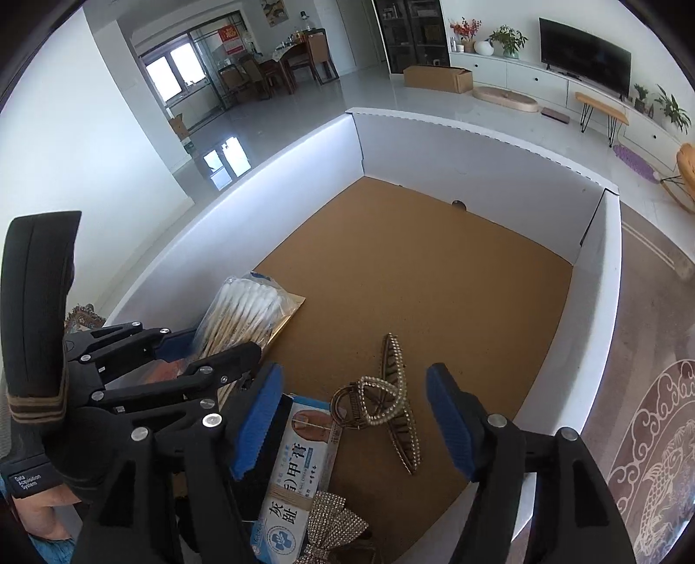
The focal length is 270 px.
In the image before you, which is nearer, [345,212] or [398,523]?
[398,523]

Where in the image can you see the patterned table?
(652,434)

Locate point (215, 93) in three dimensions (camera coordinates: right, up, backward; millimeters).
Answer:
(-2352, 3518, -3150)

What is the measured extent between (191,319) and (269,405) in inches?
6.95

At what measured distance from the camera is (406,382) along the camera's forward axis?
0.18 m

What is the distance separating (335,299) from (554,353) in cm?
17.8

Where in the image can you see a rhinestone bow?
(334, 529)

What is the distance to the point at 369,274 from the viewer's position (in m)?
0.23

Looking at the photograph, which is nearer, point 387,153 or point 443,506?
point 443,506

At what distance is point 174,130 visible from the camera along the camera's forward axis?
2.30 meters

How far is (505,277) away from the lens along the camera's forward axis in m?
0.20

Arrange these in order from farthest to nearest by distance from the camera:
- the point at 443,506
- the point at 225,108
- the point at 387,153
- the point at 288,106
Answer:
the point at 225,108 > the point at 288,106 > the point at 387,153 > the point at 443,506

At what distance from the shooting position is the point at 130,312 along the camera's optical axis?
0.555 feet

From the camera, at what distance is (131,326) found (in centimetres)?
12.6

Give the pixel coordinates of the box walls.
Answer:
(577, 347)

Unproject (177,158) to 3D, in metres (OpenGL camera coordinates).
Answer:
(-1.897, 1.517, -2.154)

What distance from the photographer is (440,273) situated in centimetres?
21.6

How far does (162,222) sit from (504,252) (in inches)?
71.49

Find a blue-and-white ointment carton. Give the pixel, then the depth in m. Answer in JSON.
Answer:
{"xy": [298, 473], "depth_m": 0.142}

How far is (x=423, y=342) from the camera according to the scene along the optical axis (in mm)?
189

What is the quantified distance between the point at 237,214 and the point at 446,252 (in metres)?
0.20
